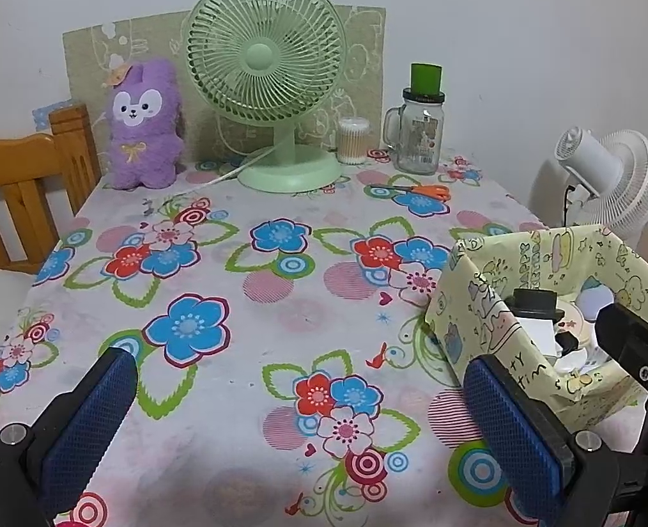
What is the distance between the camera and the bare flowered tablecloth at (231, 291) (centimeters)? 39.7 cm
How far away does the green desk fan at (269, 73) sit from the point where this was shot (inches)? 17.5 in
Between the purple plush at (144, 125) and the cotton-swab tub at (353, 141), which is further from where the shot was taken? the cotton-swab tub
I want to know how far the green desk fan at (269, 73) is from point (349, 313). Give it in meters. 0.304 m
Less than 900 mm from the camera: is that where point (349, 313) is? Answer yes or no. yes
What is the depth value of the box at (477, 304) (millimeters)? 263 mm
